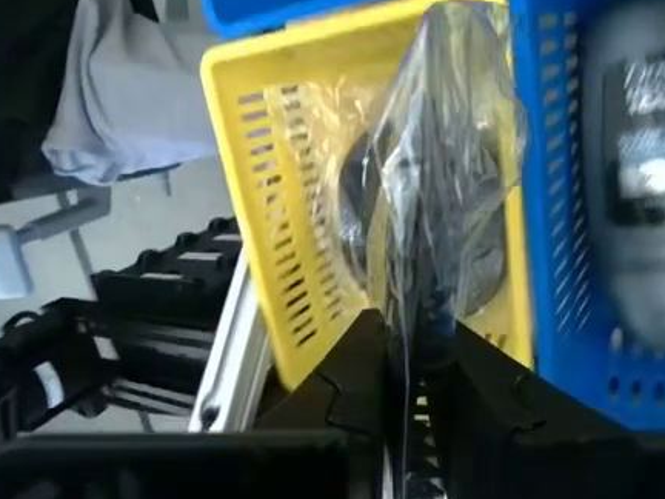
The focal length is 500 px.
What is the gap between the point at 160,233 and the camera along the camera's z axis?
1.64 meters

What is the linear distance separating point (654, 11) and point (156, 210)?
160.4 centimetres

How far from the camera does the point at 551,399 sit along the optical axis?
0.213 ft

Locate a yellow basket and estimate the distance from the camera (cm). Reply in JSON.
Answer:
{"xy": [274, 196], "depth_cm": 21.6}

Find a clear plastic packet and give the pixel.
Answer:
[434, 182]

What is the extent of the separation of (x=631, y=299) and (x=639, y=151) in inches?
1.81

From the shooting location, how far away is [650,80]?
13.9cm

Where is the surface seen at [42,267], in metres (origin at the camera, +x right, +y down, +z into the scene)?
(-1.051, 0.064, 1.841)

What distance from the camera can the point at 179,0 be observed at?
1004 millimetres

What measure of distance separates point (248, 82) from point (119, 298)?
0.25 metres

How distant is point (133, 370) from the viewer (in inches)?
15.26

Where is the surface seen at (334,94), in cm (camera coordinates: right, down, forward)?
(0.1, -6.7, 21.6)

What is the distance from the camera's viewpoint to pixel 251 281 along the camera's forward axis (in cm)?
22.5

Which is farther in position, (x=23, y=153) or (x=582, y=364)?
(x=23, y=153)

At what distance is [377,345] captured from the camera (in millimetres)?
85

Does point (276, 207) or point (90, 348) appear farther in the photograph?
point (90, 348)

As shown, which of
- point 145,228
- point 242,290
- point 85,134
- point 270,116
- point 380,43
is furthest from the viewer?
point 145,228

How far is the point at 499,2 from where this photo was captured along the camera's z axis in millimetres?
128

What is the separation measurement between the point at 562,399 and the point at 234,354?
17.1 centimetres
